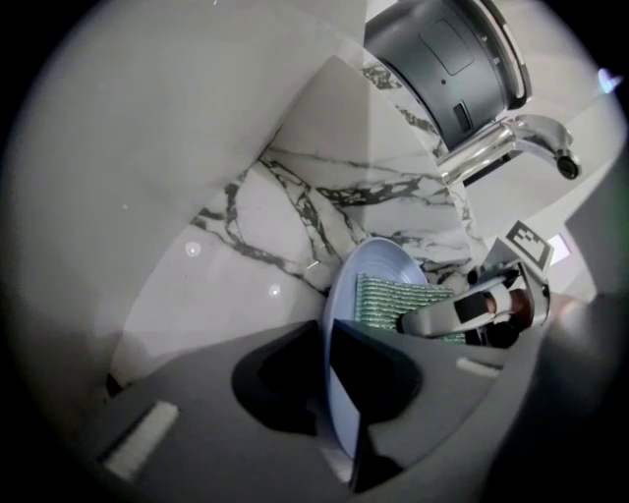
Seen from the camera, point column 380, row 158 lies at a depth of 139 millimetres.
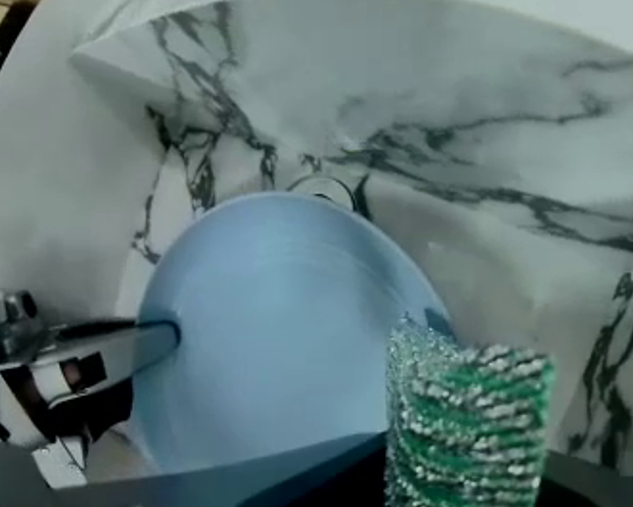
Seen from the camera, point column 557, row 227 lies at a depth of 107 millimetres.
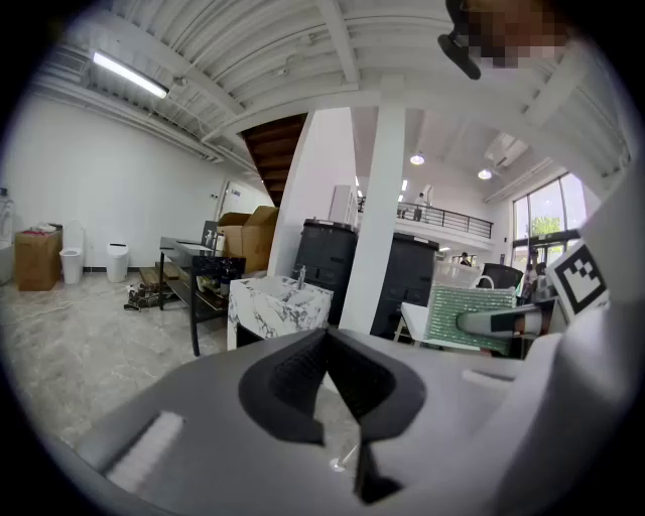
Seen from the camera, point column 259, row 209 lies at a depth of 1202 millimetres.
